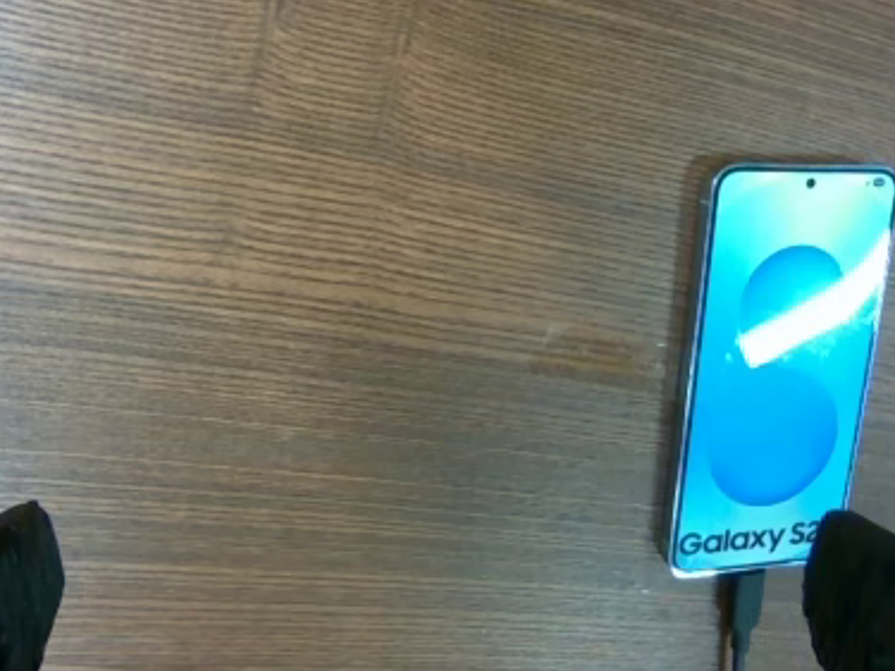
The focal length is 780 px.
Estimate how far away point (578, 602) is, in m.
0.275
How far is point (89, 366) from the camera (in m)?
0.218
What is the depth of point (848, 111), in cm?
25.6
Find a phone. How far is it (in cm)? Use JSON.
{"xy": [803, 216], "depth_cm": 25.1}
